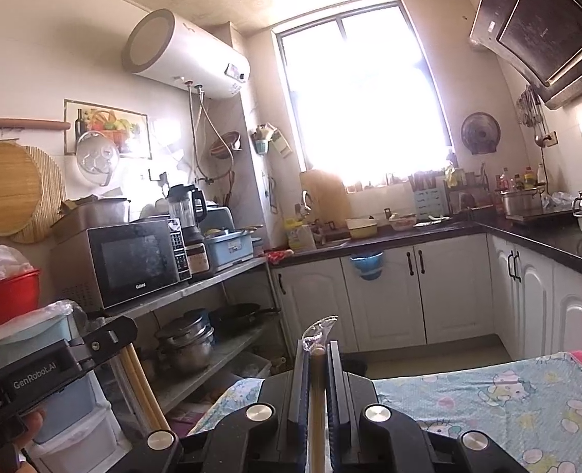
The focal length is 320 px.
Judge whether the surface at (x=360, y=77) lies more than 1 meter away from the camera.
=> Yes
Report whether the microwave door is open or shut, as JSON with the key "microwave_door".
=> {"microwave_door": "shut"}
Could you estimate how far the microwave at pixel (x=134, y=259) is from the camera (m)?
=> About 1.0 meters.
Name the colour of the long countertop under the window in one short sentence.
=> The countertop is dark, close to black.
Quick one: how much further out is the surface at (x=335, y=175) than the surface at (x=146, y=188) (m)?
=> Close to 0.7 meters.
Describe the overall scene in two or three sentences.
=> This is a home kitchen with a bright window above a dark countertop that runs around the corner over pale cabinets. A metal shelving unit on the left holds appliances and cookware, and a large cylindrical tank is mounted high on the wall. In the foreground, black gripper parts appear in front of a table with a patterned cloth.
